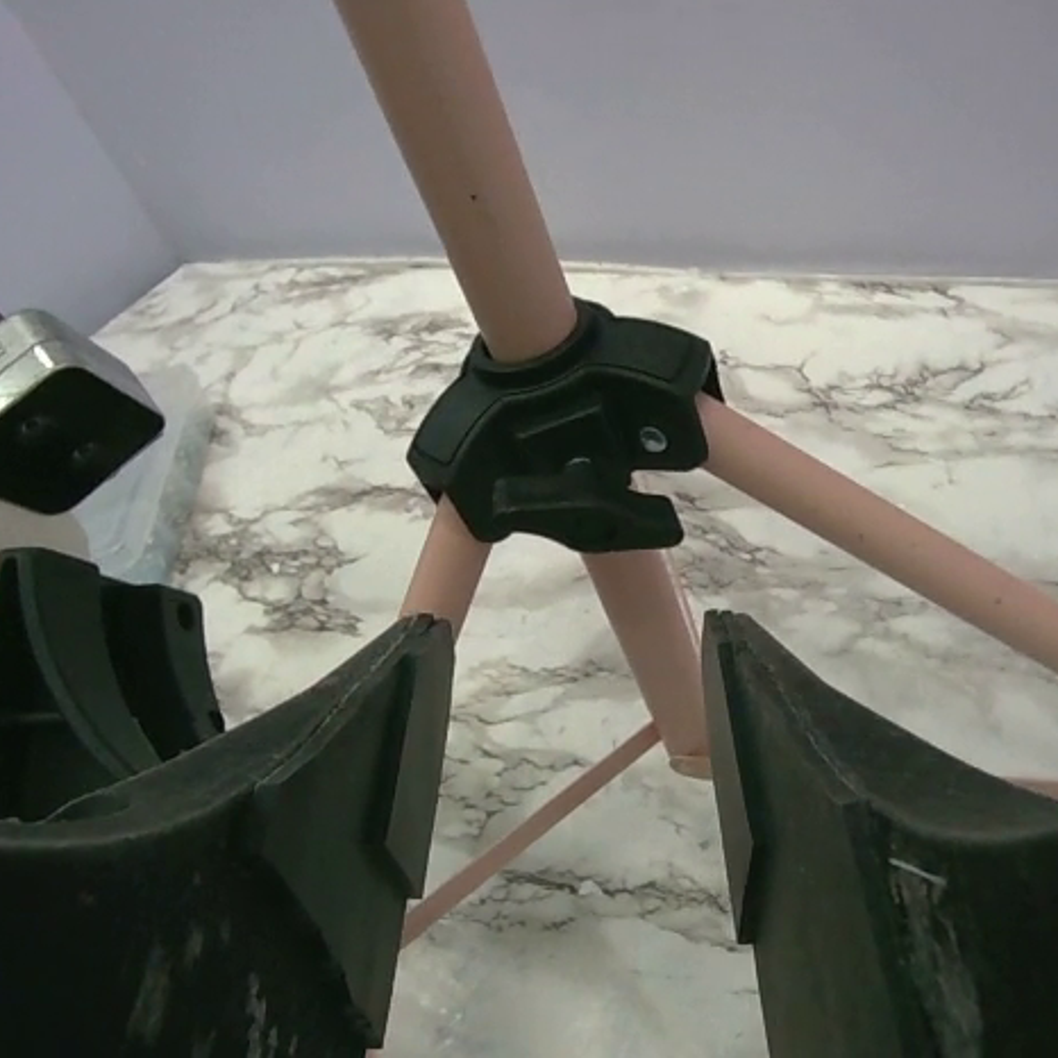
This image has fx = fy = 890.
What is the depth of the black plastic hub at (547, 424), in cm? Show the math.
Actual span ≈ 5.0 cm
Endpoints: (443, 393), (691, 468)
Span in the image = √((691 − 443)² + (468 − 393)²) = 259 px
Distance = focal length × actual span / span in the image = 890 × 5.0 / 259 = 17.2 cm
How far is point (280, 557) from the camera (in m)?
0.513
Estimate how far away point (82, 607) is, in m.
0.206
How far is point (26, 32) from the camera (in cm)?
80.3
